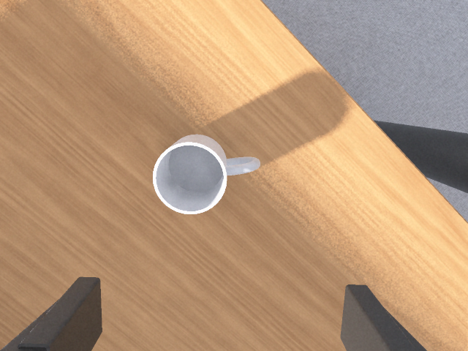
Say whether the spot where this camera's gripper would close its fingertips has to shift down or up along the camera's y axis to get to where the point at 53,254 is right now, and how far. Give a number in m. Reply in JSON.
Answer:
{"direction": "down", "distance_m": 0.056}

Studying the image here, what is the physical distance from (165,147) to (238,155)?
0.087 m

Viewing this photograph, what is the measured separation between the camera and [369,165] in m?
0.428

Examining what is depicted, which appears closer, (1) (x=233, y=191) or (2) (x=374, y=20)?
(1) (x=233, y=191)

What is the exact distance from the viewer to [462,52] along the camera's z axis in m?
0.996

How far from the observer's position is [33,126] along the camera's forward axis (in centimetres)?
41.1

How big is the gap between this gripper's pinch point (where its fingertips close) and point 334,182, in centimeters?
34.3

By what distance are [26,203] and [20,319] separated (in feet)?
0.530

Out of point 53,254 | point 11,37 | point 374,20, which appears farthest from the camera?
point 374,20

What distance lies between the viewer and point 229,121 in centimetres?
41.4

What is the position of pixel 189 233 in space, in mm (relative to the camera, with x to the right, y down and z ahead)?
(-56, 72, 442)

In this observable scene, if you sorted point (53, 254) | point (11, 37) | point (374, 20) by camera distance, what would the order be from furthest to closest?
1. point (374, 20)
2. point (53, 254)
3. point (11, 37)

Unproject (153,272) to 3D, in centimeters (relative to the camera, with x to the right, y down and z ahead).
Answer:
(-10.4, 12.4, 45.3)

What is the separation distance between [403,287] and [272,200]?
0.211 m

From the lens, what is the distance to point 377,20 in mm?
974

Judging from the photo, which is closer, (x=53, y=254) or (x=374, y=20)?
(x=53, y=254)

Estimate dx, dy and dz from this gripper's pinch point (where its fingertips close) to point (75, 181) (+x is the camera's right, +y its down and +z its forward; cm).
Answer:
(-18.8, -3.6, 31.1)

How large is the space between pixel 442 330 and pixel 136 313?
0.412m

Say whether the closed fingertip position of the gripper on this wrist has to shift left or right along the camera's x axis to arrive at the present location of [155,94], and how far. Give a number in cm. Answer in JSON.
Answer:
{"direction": "left", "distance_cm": 8.6}

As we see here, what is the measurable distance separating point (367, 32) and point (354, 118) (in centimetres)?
69.4

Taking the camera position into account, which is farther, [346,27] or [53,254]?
[346,27]

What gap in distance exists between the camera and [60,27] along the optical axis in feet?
1.278

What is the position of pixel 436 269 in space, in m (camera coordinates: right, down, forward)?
(0.264, 0.121, 0.458)

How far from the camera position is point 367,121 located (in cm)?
41.6

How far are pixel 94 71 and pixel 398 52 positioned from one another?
35.02 inches

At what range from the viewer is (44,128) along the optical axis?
41.2cm

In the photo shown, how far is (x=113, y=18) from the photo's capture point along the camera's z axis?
0.388 m
